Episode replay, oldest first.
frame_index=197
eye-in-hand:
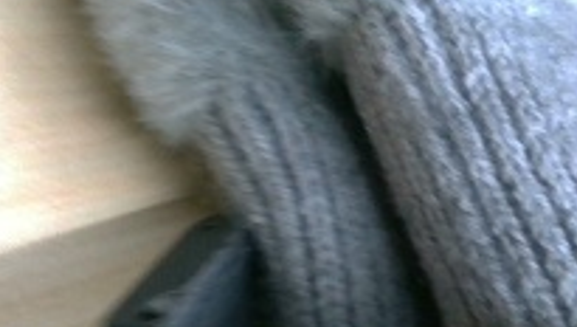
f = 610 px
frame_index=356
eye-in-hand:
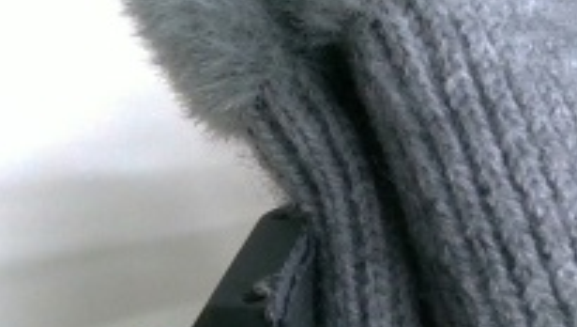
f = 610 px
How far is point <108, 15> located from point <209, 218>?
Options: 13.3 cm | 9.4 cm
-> 9.4 cm
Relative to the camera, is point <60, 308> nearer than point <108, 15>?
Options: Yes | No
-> Yes
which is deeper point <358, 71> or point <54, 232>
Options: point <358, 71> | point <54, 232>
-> point <54, 232>
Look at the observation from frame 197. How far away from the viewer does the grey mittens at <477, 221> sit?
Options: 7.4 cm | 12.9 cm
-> 7.4 cm
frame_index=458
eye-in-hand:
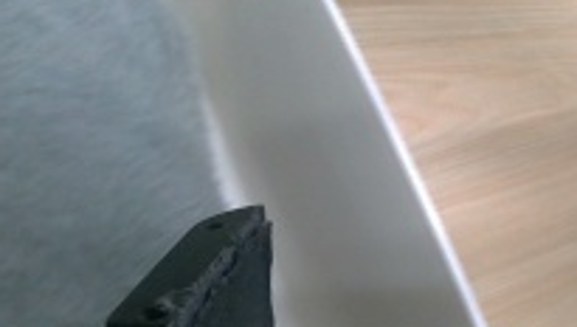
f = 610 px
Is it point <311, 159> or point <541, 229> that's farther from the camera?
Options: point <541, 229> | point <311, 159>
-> point <541, 229>
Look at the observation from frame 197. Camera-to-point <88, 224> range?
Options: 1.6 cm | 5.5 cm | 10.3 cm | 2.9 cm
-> 10.3 cm
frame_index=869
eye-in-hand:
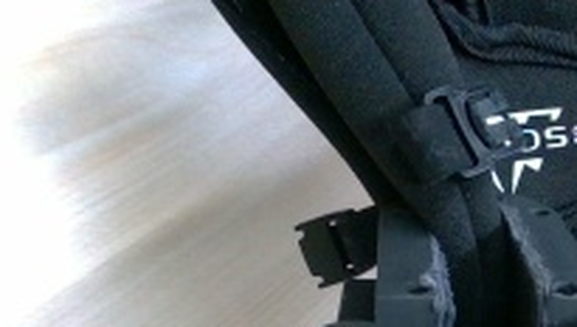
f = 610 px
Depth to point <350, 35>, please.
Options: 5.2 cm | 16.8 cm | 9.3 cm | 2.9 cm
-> 9.3 cm
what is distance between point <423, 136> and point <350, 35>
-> 1.9 cm
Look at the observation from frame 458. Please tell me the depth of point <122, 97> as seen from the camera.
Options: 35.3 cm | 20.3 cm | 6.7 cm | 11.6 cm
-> 20.3 cm
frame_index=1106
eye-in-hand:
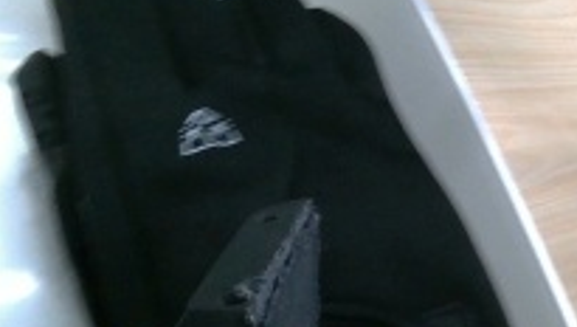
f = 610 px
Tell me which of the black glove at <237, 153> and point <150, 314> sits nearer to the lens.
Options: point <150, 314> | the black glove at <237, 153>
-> point <150, 314>
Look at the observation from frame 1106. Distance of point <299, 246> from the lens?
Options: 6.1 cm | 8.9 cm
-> 8.9 cm
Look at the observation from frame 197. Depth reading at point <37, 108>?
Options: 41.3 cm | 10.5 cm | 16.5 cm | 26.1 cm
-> 10.5 cm
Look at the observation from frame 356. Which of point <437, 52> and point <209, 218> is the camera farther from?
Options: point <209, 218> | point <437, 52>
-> point <209, 218>
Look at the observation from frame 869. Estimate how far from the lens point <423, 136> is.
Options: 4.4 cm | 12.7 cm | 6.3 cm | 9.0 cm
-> 9.0 cm
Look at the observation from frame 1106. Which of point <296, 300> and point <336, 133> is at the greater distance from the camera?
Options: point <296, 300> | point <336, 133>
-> point <336, 133>
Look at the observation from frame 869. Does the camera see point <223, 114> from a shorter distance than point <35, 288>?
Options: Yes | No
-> No
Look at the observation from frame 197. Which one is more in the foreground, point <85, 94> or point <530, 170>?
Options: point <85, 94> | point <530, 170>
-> point <530, 170>
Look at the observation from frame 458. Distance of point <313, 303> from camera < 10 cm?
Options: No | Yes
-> No
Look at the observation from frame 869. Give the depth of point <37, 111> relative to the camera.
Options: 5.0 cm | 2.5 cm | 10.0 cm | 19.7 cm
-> 19.7 cm
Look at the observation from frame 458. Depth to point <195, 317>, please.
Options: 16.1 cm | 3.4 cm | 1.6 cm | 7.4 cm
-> 7.4 cm
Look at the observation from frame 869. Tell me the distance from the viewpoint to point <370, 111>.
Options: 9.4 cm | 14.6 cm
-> 9.4 cm
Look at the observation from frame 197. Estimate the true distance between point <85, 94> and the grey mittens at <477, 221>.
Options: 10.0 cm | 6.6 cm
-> 6.6 cm
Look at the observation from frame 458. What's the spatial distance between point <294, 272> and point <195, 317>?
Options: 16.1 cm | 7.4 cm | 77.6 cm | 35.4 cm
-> 16.1 cm
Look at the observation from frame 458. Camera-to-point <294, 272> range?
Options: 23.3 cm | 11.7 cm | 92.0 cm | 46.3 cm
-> 23.3 cm
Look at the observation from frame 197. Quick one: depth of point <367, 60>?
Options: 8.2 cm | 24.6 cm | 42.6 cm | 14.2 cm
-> 8.2 cm
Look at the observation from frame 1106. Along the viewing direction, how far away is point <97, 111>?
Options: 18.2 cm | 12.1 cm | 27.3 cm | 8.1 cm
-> 18.2 cm
